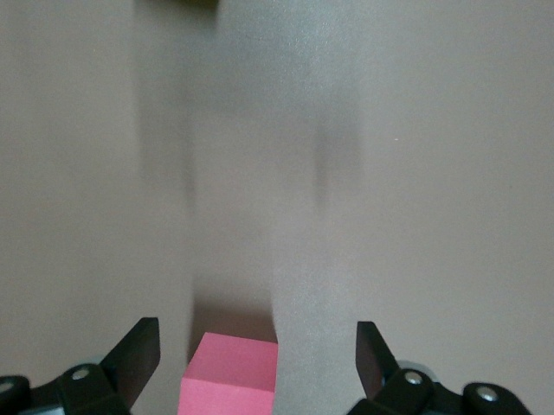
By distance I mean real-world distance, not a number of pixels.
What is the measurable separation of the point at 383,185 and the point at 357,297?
89 millimetres

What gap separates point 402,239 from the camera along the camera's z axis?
0.835 ft

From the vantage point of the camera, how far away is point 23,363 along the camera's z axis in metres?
0.27

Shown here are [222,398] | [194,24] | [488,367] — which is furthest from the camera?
[488,367]

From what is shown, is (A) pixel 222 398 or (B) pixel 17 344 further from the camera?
(B) pixel 17 344

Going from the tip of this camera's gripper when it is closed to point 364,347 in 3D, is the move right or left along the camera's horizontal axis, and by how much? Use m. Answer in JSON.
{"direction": "right", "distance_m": 0.045}

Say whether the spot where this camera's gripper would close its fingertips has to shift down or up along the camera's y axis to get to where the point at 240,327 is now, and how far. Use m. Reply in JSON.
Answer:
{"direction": "down", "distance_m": 0.030}

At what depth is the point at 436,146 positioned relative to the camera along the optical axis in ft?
0.80

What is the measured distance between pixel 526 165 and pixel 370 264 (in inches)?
5.35

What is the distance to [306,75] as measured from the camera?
0.24m

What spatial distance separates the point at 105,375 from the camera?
4.08 inches

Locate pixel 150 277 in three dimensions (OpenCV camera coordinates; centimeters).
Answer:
(-10.1, 5.2, 26.2)

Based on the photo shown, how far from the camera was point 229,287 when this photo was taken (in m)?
0.26

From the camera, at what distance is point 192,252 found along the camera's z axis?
259 mm

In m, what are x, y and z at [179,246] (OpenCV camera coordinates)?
(-0.077, 0.028, 0.258)

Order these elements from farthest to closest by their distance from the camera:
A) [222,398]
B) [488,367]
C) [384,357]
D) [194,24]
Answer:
[488,367]
[194,24]
[222,398]
[384,357]

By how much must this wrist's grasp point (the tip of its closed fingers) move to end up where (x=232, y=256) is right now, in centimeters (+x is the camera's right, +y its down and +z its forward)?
(-2.6, -2.7, 9.4)

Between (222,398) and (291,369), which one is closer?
(222,398)

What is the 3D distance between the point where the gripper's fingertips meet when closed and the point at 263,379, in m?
0.07

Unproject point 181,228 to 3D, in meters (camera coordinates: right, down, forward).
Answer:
(-0.075, 0.013, 0.257)

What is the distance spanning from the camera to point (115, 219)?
25.6 centimetres

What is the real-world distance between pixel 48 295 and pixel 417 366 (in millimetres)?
301

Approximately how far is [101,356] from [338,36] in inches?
12.13

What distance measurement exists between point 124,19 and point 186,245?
16.9 centimetres

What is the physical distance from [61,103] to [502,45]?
32.2 centimetres

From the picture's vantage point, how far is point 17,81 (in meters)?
0.24
